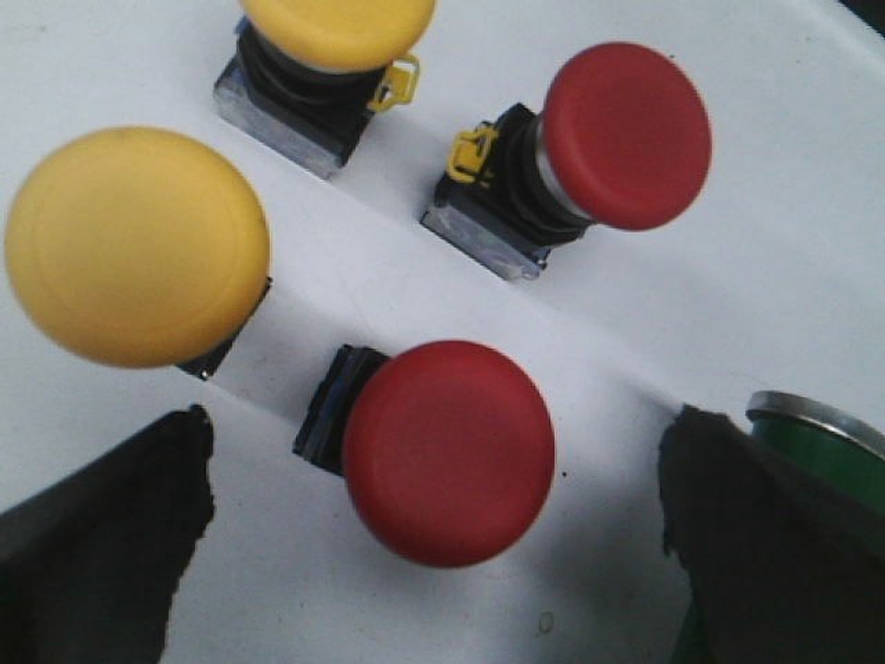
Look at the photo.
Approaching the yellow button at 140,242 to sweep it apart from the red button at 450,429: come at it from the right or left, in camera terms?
Right
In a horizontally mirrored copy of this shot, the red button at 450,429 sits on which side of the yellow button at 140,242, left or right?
Left
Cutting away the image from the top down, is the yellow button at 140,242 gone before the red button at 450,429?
Yes
